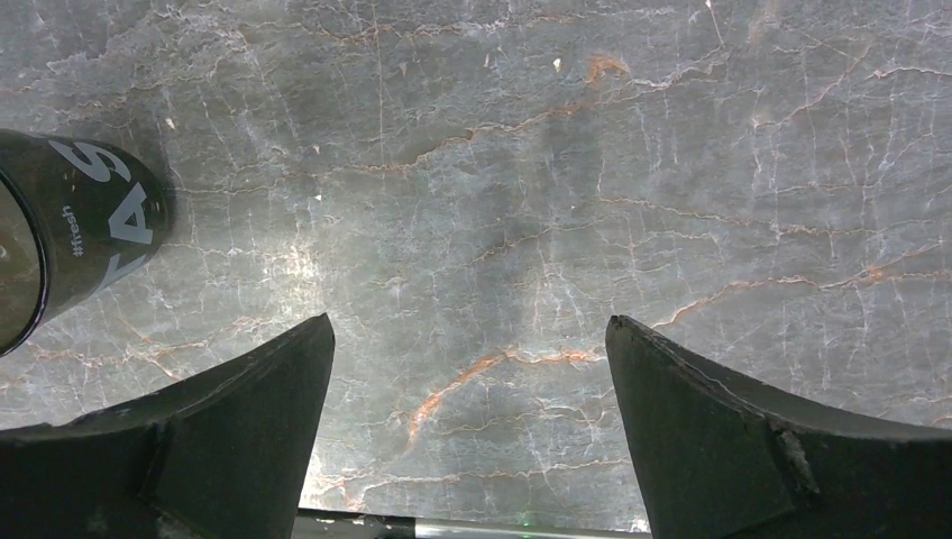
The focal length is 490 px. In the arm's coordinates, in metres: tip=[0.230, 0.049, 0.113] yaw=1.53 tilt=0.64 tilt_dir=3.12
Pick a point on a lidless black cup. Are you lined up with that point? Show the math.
Lidless black cup: pixel (88, 207)
Where the gripper would land, going straight down: (473, 253)
Gap right in the picture: about -0.145 m
Gap up in the picture: about 0.031 m
Picture right, in the arm's axes = (cos(yaw), sin(yaw)) = (cos(1.53), sin(1.53)) = (0.041, 0.999)
Picture up, in the arm's axes = (-sin(yaw), cos(yaw)) = (-0.999, 0.041)
Move = gap right * picture right + gap up * picture up = -0.145 * (0.041, 0.999) + 0.031 * (-0.999, 0.041) = (-0.037, -0.144) m
Target = tip + move = (0.230, 0.049) + (-0.037, -0.144) = (0.193, -0.095) m
Length of the move = sqrt((-0.037)^2 + (-0.144)^2) = 0.149 m
Lined up (within 0.02 m)? 0.149 >= 0.02, so no
